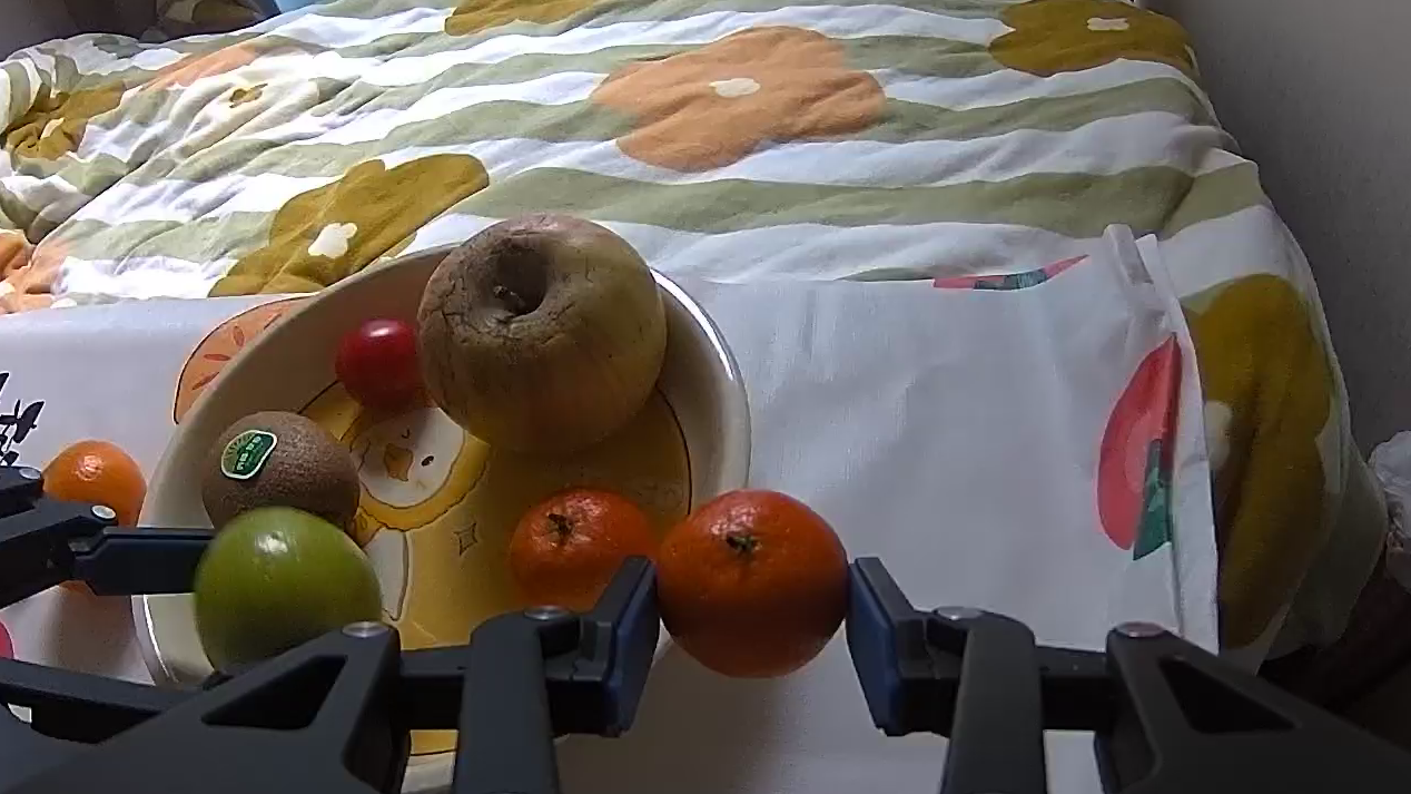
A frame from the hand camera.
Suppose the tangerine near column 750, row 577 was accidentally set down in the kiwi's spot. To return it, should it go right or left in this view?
Right
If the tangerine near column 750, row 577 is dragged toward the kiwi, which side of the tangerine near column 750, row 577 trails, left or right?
Right
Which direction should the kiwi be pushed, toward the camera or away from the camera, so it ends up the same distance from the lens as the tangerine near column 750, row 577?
Toward the camera
